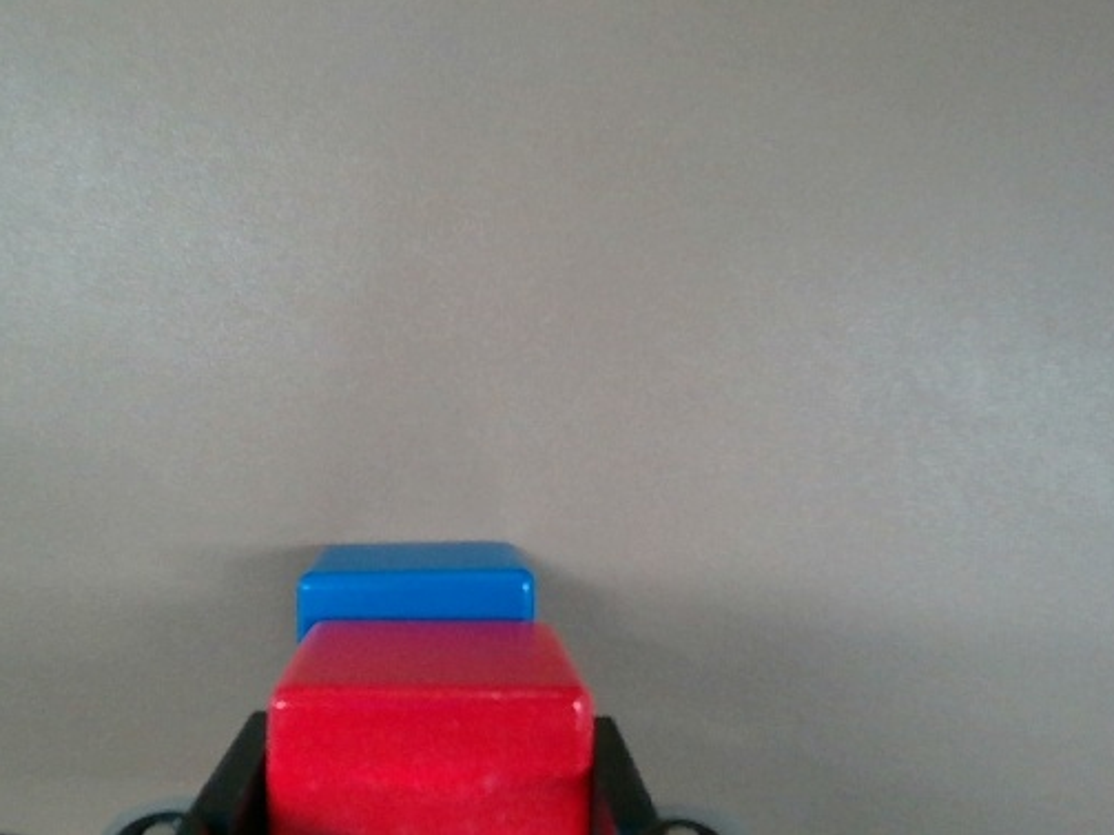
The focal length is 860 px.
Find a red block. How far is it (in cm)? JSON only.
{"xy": [430, 745], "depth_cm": 13.3}
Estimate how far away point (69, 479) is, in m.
0.22
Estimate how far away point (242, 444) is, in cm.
22.1
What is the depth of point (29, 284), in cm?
21.5
